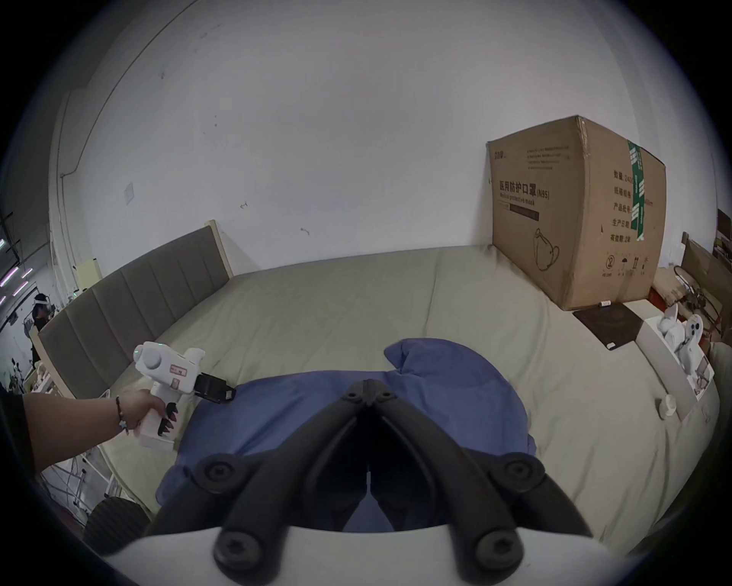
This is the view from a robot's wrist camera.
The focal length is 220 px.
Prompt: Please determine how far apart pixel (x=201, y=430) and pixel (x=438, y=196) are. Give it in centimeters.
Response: 114.0 cm.

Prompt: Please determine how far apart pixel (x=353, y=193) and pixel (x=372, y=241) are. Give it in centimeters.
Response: 24.6 cm.

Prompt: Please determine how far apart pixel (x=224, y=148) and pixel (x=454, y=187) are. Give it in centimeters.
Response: 123.7 cm.

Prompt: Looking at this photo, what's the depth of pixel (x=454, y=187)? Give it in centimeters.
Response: 86.3 cm.

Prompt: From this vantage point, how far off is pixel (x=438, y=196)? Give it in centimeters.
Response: 89.4 cm.

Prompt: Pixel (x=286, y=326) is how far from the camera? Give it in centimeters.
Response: 57.9 cm.

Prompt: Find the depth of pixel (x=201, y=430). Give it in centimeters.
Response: 28.3 cm.

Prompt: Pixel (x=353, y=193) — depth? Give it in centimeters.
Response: 93.9 cm.

